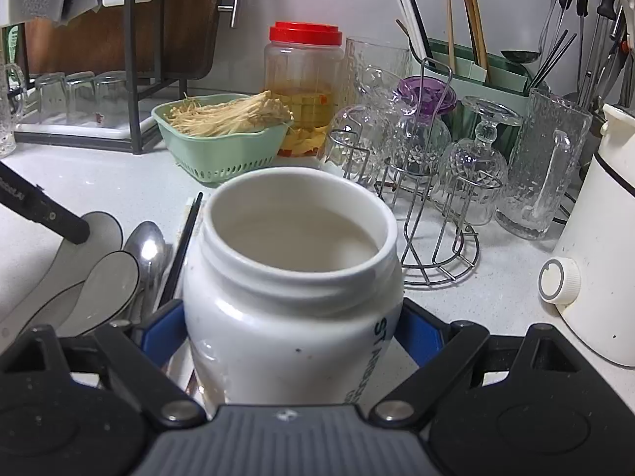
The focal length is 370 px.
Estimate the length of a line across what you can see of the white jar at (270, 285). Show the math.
Physical size ≈ 6.4 cm
Edges: (183, 288), (402, 283)
Size in pixels = √((402 - 183)² + (288 - 283)²) = 219 px
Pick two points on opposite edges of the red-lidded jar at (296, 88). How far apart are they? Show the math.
Physical size ≈ 8.8 cm
Edges: (264, 87), (336, 91)
Size in pixels = √((336 - 264)² + (91 - 87)²) = 72 px
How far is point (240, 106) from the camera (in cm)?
35.0
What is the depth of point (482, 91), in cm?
34.4
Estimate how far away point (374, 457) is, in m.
0.04
